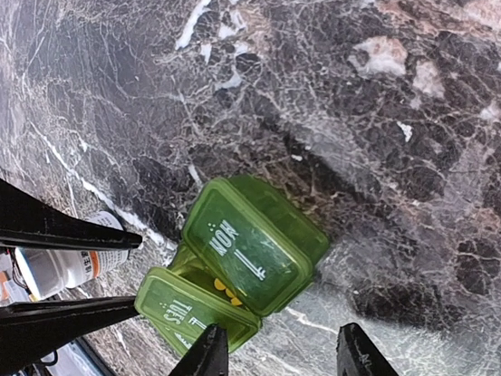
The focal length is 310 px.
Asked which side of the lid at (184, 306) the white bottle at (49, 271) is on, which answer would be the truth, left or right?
left
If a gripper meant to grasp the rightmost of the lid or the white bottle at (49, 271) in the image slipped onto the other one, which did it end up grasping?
the white bottle
